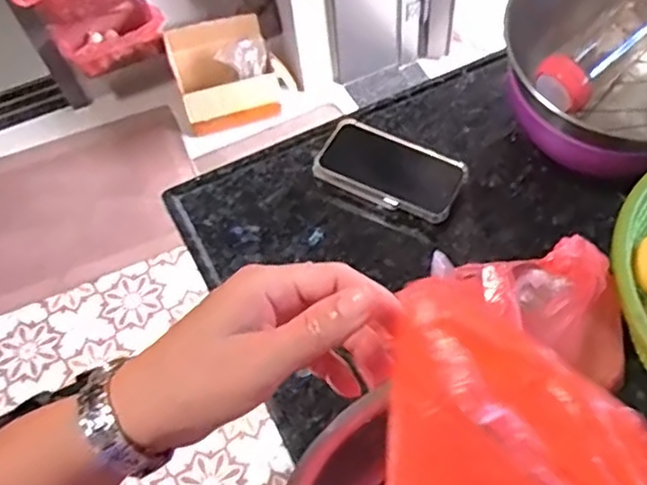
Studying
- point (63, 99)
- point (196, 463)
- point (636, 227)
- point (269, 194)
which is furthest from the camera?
point (63, 99)

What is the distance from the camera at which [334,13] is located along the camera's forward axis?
1.748 meters

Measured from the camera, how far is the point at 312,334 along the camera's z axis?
11.13 inches

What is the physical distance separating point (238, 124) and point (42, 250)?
601 millimetres

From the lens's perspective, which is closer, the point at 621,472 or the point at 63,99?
the point at 621,472

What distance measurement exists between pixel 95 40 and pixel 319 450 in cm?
158.2

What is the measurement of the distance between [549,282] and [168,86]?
1706mm

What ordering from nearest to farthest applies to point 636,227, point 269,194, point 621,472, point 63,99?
point 621,472 → point 636,227 → point 269,194 → point 63,99

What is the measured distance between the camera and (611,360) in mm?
510

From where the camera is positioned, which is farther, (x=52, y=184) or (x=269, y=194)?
(x=52, y=184)

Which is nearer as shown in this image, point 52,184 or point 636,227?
point 636,227

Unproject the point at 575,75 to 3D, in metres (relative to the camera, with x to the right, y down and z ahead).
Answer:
(0.256, -0.169, 0.610)

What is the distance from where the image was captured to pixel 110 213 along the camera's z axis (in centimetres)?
180.8

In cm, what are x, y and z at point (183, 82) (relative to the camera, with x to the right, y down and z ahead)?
(-38.1, -45.1, 186.2)

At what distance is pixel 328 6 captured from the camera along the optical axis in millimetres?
1721

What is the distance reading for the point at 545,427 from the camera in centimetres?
24.6

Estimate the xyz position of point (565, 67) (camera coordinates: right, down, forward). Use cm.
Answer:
(24.6, -17.7, 61.0)

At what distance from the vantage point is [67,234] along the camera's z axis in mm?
1783

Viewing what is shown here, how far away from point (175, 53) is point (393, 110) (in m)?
1.192

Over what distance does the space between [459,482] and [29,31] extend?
1.749 meters

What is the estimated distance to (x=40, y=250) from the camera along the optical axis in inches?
68.32

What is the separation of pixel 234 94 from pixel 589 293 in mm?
1441

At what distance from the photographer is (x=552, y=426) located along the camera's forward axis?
245mm
